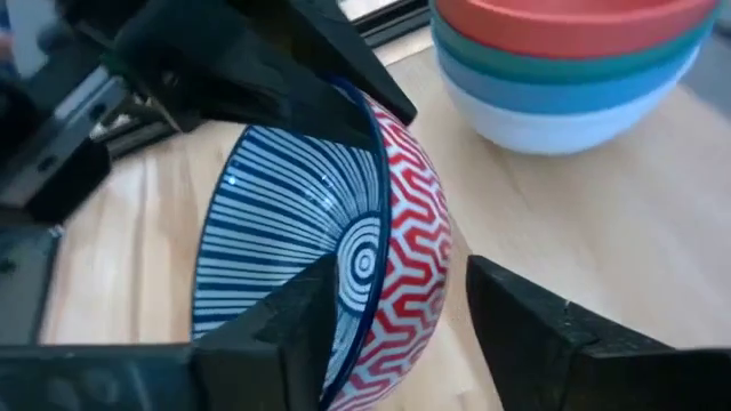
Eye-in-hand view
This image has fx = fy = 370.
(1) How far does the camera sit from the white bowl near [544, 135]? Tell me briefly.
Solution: Approximately 22.3cm.
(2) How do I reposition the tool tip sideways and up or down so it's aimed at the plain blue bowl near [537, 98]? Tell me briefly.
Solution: The move is 8.2cm to the right and 4.1cm up.
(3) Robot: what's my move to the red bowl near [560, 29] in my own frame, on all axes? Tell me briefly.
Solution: It's 7.8cm to the right, 7.3cm up and 9.3cm forward.
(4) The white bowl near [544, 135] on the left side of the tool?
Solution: no
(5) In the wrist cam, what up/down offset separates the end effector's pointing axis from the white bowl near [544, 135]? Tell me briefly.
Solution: It's 1.8cm up.
